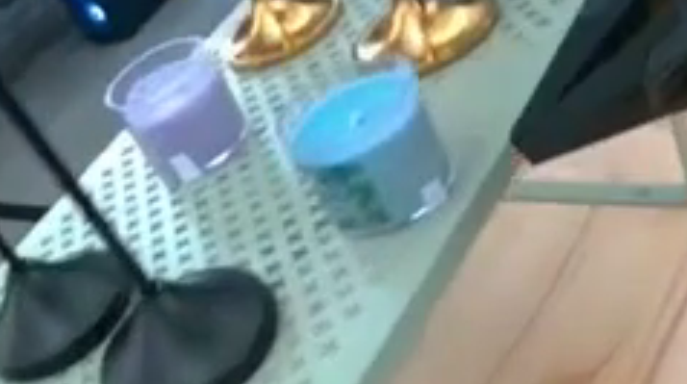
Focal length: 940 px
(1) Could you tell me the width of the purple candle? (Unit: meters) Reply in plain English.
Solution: I'd say 0.047 m.
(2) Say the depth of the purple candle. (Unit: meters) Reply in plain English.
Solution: 0.412 m.
